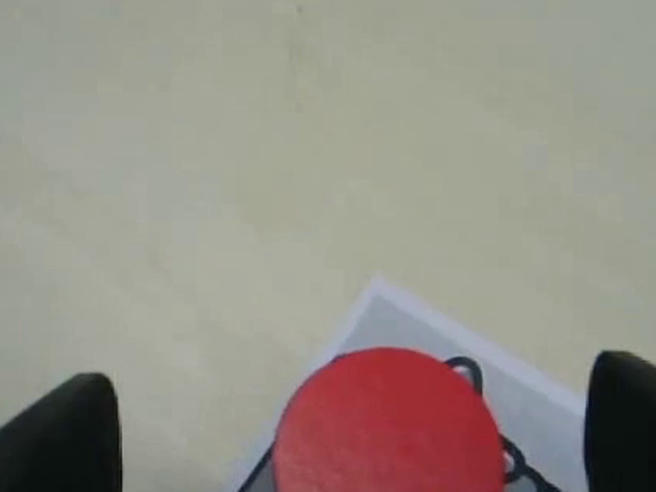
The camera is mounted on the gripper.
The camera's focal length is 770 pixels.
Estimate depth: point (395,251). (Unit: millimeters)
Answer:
188 millimeters
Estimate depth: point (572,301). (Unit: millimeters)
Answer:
180 millimeters
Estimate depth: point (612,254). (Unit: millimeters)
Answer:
185 millimeters
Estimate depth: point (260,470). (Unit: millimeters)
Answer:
166 millimeters
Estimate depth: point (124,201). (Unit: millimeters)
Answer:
198 millimeters
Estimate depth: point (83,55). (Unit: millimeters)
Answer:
220 millimeters
